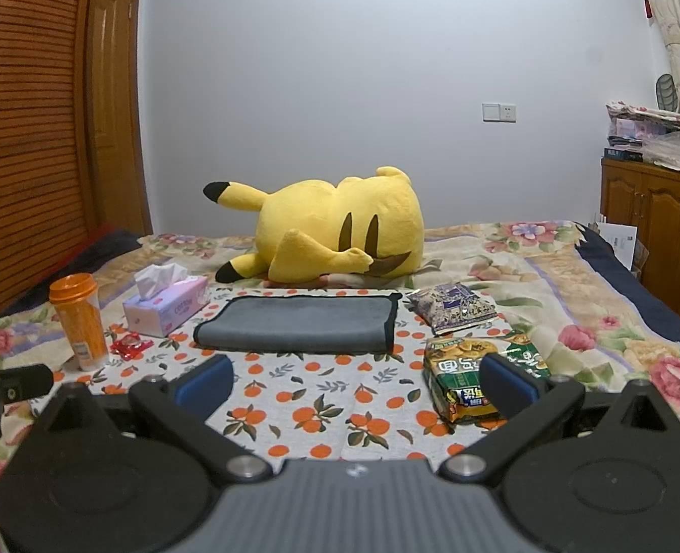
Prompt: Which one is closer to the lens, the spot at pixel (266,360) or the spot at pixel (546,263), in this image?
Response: spot at pixel (266,360)

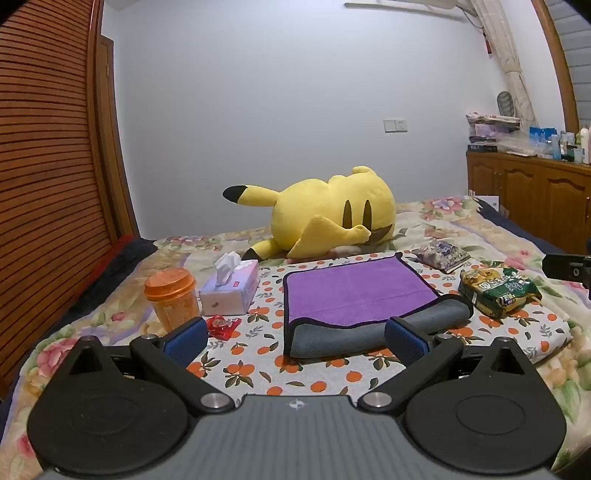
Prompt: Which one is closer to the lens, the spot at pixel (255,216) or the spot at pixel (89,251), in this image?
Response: spot at pixel (89,251)

